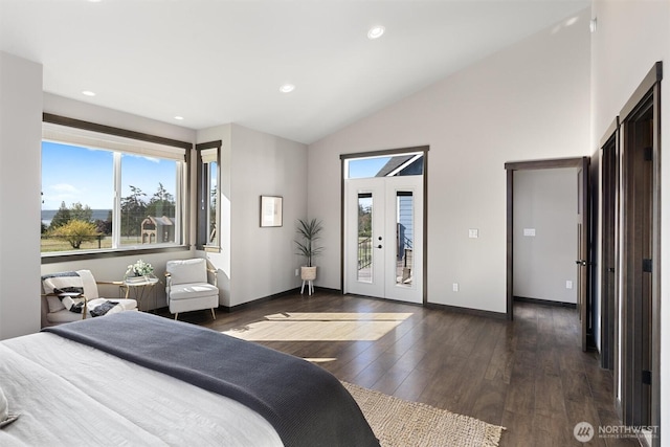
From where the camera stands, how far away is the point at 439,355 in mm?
3549

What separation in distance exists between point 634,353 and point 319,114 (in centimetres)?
470

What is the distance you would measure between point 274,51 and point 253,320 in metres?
3.31

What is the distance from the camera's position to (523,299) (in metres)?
5.91

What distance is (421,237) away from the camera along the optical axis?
5.59 meters

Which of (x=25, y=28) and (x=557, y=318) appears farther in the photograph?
(x=557, y=318)

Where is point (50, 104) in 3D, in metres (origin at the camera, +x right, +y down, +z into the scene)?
(-3.18, -1.33, 3.93)

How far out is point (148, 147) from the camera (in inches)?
194

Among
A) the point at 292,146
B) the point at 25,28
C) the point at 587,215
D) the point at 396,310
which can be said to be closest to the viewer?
the point at 25,28

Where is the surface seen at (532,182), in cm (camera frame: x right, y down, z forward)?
(322, -67, 573)

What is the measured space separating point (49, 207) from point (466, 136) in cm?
543

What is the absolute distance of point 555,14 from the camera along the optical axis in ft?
13.8

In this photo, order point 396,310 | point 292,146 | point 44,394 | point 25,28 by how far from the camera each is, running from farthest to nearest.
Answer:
point 292,146 > point 396,310 > point 25,28 > point 44,394

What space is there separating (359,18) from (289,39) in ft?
2.41

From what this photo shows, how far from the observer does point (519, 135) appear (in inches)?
188

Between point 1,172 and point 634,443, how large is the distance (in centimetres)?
508

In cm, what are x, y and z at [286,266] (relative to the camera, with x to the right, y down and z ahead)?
(-87, 76, 625)

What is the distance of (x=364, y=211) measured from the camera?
6.18 m

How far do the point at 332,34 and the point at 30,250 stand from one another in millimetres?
3546

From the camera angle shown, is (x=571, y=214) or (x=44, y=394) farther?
(x=571, y=214)

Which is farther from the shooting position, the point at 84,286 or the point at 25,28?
the point at 84,286

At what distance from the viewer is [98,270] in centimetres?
437

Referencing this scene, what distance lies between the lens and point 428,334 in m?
4.19
